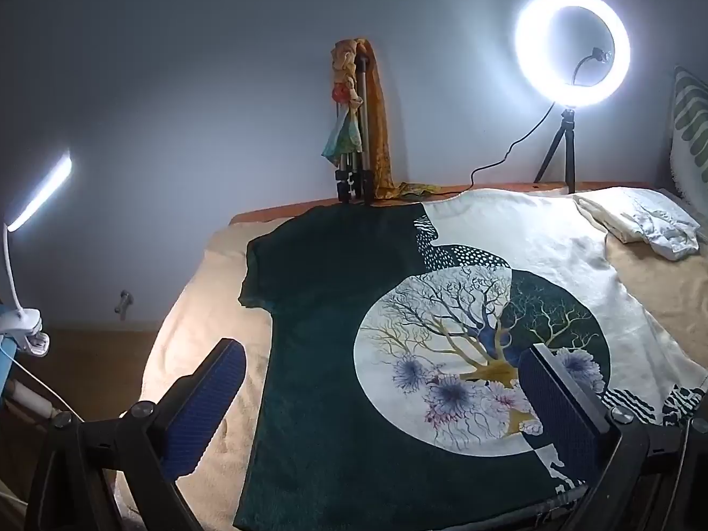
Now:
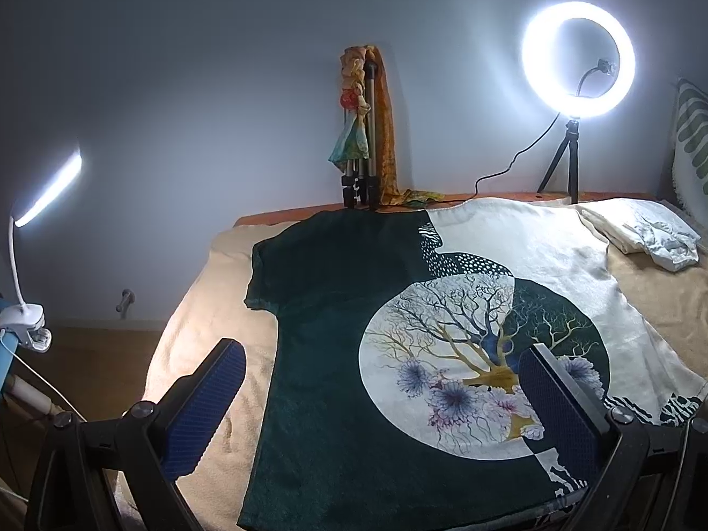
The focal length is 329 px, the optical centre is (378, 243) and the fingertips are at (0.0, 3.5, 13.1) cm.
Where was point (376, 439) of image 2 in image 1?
[373, 438]
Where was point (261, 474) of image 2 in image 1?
[257, 475]
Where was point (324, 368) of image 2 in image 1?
[320, 367]
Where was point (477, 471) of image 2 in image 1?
[475, 468]
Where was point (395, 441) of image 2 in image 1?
[392, 440]
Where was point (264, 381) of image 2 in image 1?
[259, 380]
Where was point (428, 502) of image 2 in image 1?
[426, 502]
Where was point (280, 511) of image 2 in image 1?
[277, 513]
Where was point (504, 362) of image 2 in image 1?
[502, 356]
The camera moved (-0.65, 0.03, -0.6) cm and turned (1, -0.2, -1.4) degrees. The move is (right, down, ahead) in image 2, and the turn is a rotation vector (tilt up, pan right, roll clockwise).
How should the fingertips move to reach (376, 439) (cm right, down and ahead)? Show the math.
Match in image 1: (373, 438)
Lens distortion: too large to triangulate
Estimated depth ≈ 25.5 cm
Right of the camera ≈ -0.2 cm
Down from the camera ≈ 17.3 cm
Offset = (right, down, depth) - fingertips = (-0.2, 17.3, 25.5) - (0.0, 3.5, 13.1) = (-0.2, 13.8, 12.4) cm
Between the fingers? no
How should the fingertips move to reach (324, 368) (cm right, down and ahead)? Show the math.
Match in image 1: (320, 367)
Lens distortion: small
Without the rotation = (320, 367) rotated by (-1, 0.2, 1.4) degrees = (318, 372)
Parallax in x = 318 - 324 = -6 px, too small to triangulate
Estimated depth ≈ 32.9 cm
Right of the camera ≈ -5.8 cm
Down from the camera ≈ 13.3 cm
Offset = (right, down, depth) - fingertips = (-5.8, 13.3, 32.9) - (0.0, 3.5, 13.1) = (-5.8, 9.8, 19.8) cm
Between the fingers? no
